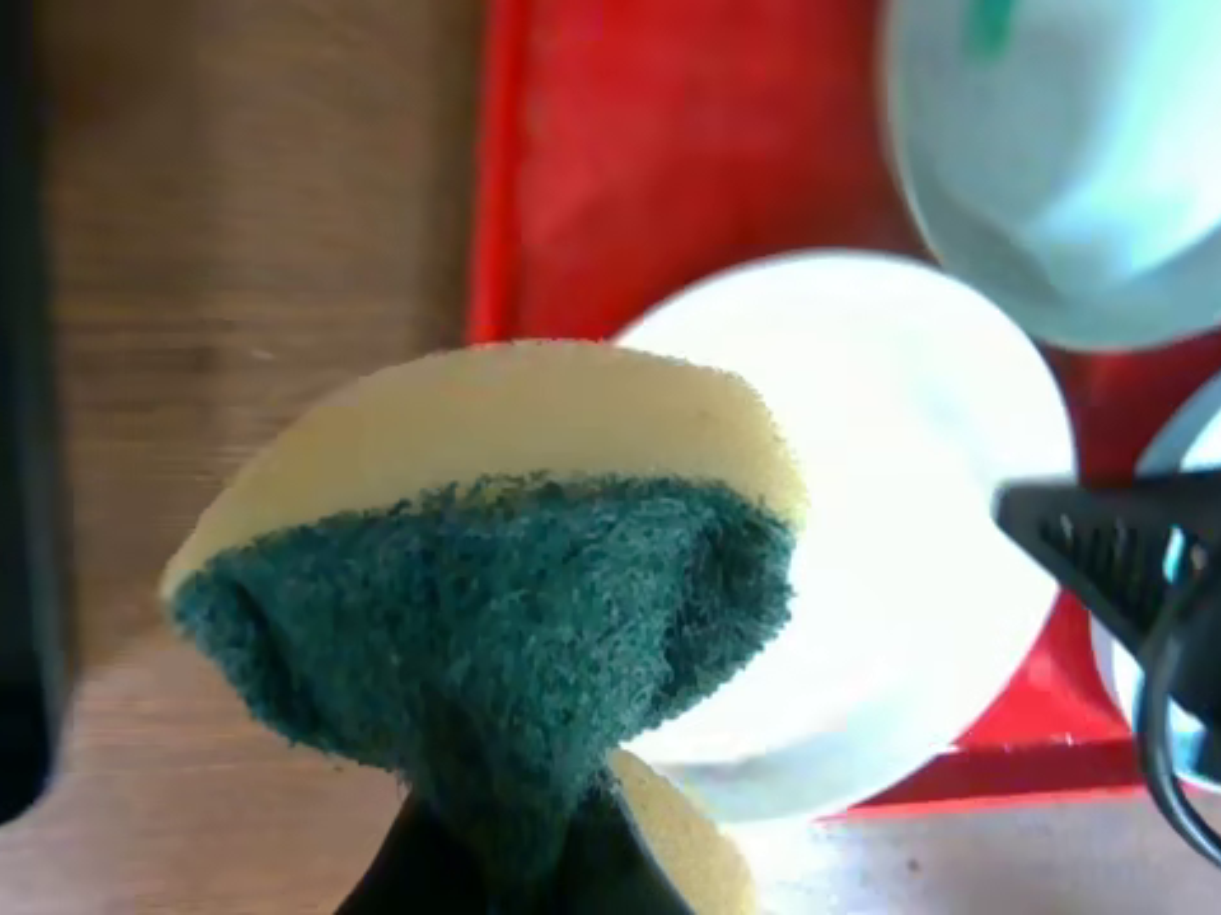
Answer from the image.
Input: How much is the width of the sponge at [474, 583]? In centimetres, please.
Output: It's about 5.1 centimetres across.
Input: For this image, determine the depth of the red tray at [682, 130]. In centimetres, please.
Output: It's 23.3 centimetres away.
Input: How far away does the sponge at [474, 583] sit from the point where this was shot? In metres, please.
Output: 0.066 metres, roughly.
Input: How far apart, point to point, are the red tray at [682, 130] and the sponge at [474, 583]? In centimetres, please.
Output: 20.2 centimetres
